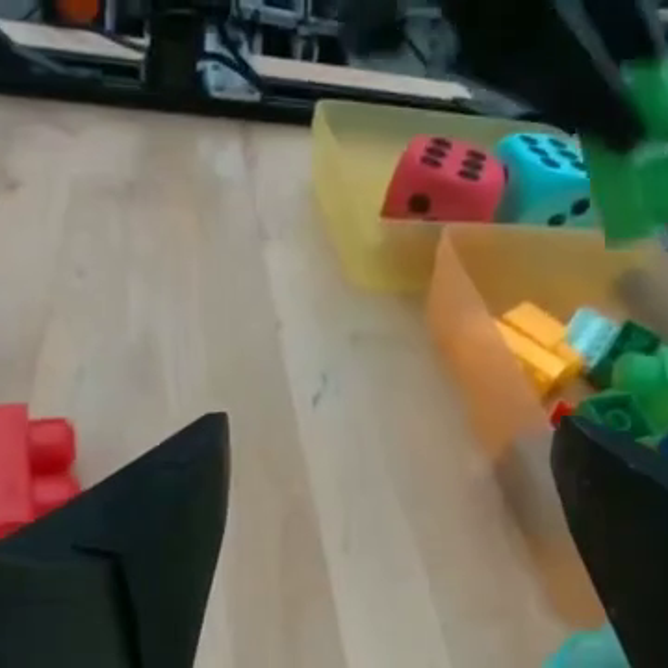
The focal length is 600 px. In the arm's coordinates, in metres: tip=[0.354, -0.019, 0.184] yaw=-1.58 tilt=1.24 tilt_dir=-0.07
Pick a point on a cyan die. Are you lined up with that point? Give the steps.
Cyan die: at (544, 177)
Where the gripper would land if lowered vertically: below the image
Gap right in the image ≈ 0.165 m
Gap up in the image ≈ 0.363 m
Image right, in the arm's axes = (cos(yaw), sin(yaw)) = (cos(-1.58), sin(-1.58)) = (-0.009, -1.000)
Image up, in the arm's axes = (-sin(yaw), cos(yaw)) = (1.000, -0.009)
Move = gap right × image right + gap up × image up = 0.165 × (-0.009, -1.000) + 0.363 × (1.000, -0.009) = (0.362, -0.168) m
Goal = tip + move = (0.354, -0.019) + (0.362, -0.168) = (0.716, -0.187) m
Length of the move = √(0.362² + (-0.168)²) = 0.399 m
Lined up (within 0.02 m)? 0.399 ≥ 0.02, so no
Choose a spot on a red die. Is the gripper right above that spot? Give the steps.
Red die: at (444, 180)
Where the gripper would land if lowered vertically: below the image
Gap right in the image ≈ 0.079 m
Gap up in the image ≈ 0.324 m
Image right, in the arm's axes = (cos(yaw), sin(yaw)) = (cos(-1.58), sin(-1.58)) = (-0.009, -1.000)
Image up, in the arm's axes = (-sin(yaw), cos(yaw)) = (1.000, -0.009)
Move = gap right × image right + gap up × image up = 0.079 × (-0.009, -1.000) + 0.324 × (1.000, -0.009) = (0.323, -0.082) m
Goal = tip + move = (0.354, -0.019) + (0.323, -0.082) = (0.677, -0.101) m
Length of the move = √(0.323² + (-0.082)²) = 0.333 m
Lined up (within 0.02 m)? 0.333 ≥ 0.02, so no
